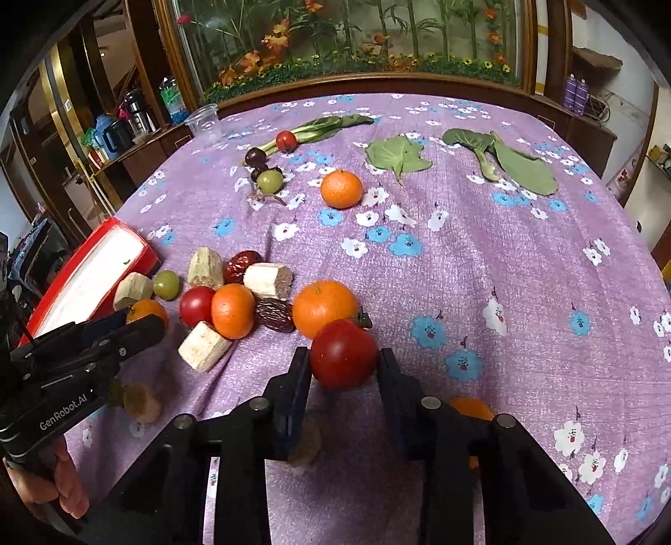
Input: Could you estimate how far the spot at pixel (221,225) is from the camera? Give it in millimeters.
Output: About 238 mm
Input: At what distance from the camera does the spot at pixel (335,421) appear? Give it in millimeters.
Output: About 122 mm
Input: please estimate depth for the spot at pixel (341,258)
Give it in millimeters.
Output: About 187 mm
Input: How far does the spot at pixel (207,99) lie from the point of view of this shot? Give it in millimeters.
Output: About 1005 mm
